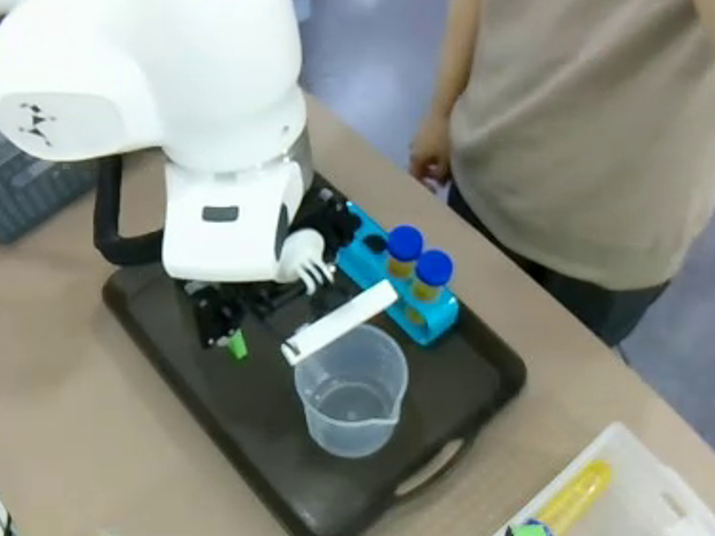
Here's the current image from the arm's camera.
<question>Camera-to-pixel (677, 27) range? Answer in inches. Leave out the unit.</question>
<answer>20.4</answer>
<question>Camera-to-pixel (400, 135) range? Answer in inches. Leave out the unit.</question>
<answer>82.6</answer>
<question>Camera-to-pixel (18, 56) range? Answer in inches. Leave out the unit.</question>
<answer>12.2</answer>
